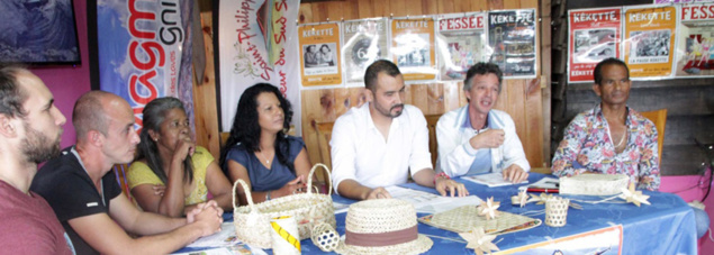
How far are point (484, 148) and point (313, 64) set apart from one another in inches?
68.2

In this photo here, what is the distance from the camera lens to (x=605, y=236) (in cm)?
166

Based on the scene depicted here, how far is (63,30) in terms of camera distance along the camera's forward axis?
2.81m

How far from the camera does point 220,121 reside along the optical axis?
13.6 feet

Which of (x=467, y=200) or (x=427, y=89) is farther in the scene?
(x=427, y=89)

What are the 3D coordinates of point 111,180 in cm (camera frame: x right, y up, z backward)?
(-95, -21, -194)

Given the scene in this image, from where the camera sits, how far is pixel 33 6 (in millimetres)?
2592

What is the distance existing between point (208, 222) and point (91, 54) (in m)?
1.38

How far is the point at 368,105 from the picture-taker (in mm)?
2885

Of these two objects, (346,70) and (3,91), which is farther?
(346,70)

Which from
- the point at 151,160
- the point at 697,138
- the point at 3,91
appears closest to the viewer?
the point at 3,91

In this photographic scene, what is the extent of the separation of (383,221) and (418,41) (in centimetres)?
274

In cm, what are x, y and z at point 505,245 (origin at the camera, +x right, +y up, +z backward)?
(45, -35, -150)

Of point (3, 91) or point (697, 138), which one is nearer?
point (3, 91)

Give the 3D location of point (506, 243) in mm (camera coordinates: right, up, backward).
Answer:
(453, -351, -1514)

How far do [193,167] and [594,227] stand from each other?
6.09ft

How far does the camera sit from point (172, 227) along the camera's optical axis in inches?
76.5

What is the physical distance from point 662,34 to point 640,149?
1.31 metres

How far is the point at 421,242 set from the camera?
1.48 metres

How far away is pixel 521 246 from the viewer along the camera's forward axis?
1.51 m

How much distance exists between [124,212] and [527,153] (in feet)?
10.0

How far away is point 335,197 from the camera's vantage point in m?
2.36

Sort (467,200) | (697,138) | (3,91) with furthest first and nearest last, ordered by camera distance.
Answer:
(697,138), (467,200), (3,91)
